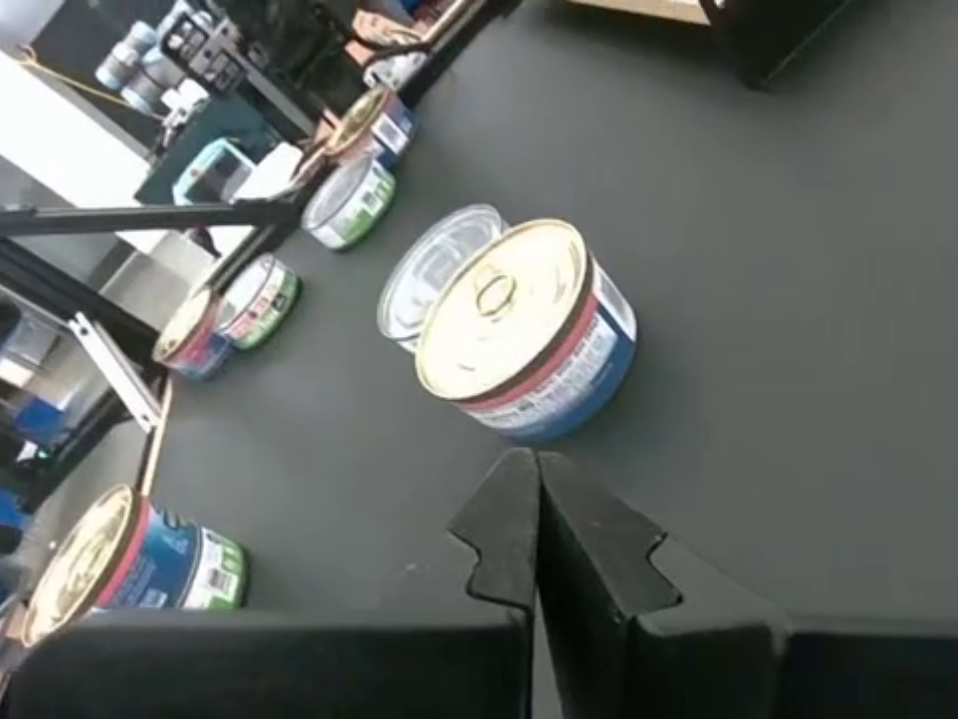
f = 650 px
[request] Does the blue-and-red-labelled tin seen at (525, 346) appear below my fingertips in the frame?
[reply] No.
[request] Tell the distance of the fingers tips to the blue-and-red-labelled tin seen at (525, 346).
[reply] Approximately 12 cm.
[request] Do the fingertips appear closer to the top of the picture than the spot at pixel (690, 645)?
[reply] Yes.
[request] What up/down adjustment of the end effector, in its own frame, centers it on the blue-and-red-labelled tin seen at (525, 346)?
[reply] 2 cm down.
